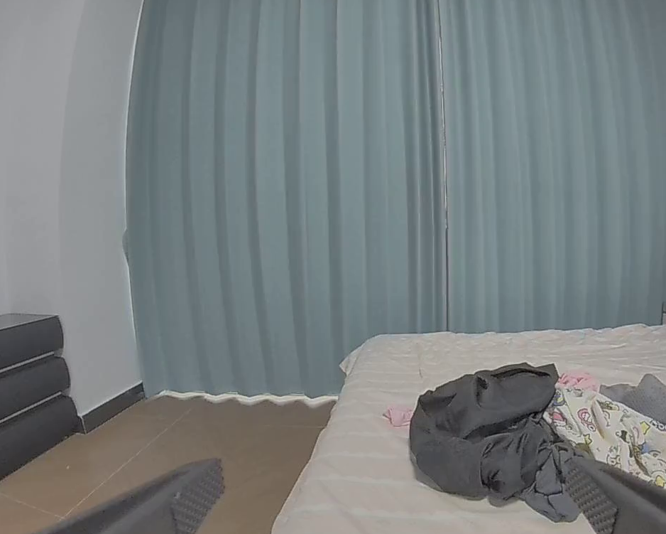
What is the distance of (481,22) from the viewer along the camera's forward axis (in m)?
1.575

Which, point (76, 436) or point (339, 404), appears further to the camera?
point (76, 436)

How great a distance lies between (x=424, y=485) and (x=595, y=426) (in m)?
0.287

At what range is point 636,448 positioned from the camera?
1.388ft

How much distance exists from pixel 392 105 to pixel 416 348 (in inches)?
45.01

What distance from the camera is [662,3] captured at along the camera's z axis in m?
1.361

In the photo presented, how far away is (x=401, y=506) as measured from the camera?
1.483ft

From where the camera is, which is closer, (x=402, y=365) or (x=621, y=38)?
(x=402, y=365)

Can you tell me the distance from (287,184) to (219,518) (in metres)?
1.425

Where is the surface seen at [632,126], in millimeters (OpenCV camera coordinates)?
(1552, -775, 1483)

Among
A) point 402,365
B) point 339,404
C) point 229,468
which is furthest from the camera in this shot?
point 229,468

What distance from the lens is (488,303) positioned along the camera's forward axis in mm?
1657

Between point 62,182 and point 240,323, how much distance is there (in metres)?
1.077

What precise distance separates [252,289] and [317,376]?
54.7 centimetres

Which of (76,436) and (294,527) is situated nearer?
(294,527)

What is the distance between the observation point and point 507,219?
1628 millimetres

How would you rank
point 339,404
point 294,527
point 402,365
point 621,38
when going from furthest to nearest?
1. point 621,38
2. point 402,365
3. point 339,404
4. point 294,527

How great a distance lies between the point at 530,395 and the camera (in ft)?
1.782

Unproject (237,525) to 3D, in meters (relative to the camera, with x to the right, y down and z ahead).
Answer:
(-0.309, 0.761, 0.951)

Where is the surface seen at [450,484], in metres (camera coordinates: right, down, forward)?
(0.161, 0.314, 0.460)

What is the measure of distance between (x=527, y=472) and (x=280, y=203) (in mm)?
1593

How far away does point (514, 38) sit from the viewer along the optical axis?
1557 mm

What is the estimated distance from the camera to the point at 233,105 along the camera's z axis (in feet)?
5.895
